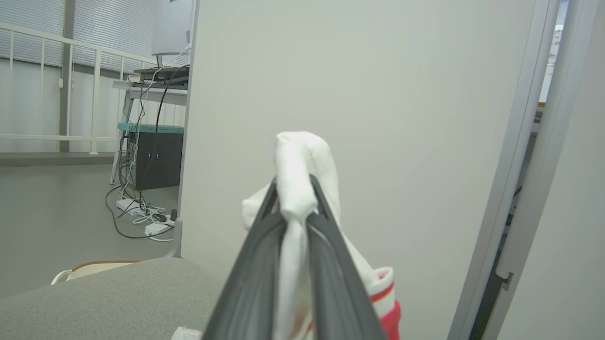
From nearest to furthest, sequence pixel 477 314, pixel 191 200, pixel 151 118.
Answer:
pixel 477 314 → pixel 191 200 → pixel 151 118

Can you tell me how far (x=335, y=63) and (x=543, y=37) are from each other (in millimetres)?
392

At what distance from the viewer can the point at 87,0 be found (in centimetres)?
173.0

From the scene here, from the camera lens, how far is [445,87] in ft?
1.633

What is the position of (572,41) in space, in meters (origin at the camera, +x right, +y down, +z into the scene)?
(0.440, -0.209, 0.389)

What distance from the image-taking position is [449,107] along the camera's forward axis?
0.495 meters

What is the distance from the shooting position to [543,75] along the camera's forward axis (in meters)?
0.405

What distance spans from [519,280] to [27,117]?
8.651 feet

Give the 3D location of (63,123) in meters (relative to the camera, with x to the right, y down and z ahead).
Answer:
(-1.770, -0.347, 1.766)

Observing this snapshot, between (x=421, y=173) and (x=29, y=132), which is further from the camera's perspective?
(x=29, y=132)

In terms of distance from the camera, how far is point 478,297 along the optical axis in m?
0.482

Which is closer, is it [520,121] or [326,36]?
[520,121]

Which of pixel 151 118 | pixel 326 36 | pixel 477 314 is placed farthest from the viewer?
pixel 151 118

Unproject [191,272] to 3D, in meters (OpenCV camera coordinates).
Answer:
(-0.233, 0.215, 0.522)

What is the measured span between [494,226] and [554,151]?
0.519ft

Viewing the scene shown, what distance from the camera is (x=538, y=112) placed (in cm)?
43.2

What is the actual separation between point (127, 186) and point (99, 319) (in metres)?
1.476

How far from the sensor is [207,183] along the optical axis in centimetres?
92.4

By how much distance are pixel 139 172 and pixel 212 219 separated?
94.2cm

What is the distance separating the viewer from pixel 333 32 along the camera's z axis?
2.028 feet

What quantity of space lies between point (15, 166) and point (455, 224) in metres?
2.549

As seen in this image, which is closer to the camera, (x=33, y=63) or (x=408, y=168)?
(x=408, y=168)

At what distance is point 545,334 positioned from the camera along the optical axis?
41.4cm
